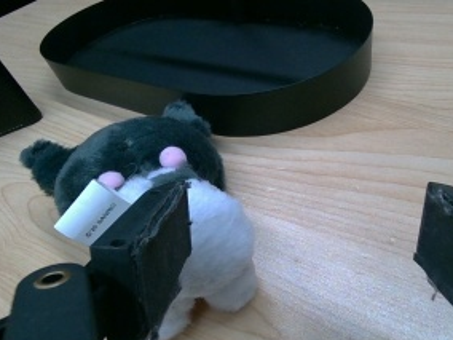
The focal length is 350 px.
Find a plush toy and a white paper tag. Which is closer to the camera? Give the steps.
Plush toy: pixel (147, 149), depth: about 14.2 cm
White paper tag: pixel (98, 206), depth: about 9.9 cm
Compare the depths: 9.9 < 14.2
Closer to the camera: white paper tag
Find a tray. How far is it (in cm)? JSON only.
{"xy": [262, 59], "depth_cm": 26.9}
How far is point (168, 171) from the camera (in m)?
0.127
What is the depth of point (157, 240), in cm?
7.3
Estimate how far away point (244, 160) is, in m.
0.197
